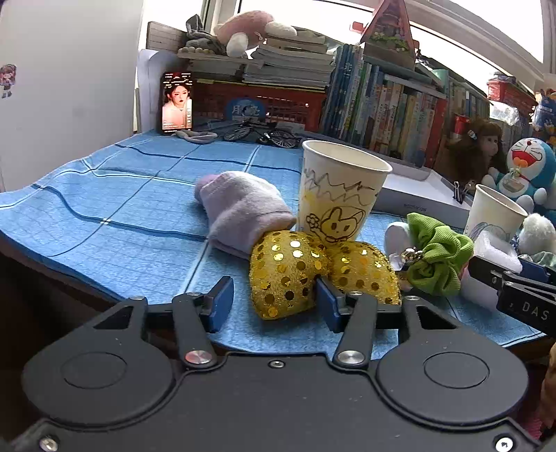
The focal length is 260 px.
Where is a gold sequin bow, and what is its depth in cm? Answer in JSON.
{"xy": [286, 259], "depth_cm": 15.9}
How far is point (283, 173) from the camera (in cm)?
38.7
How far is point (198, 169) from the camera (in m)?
0.359
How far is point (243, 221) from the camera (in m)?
0.196
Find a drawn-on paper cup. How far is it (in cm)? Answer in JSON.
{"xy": [342, 179], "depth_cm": 17.9}
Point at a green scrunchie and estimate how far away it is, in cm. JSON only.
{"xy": [447, 250], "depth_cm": 18.4}
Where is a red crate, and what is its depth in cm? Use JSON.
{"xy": [292, 105], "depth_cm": 60.2}
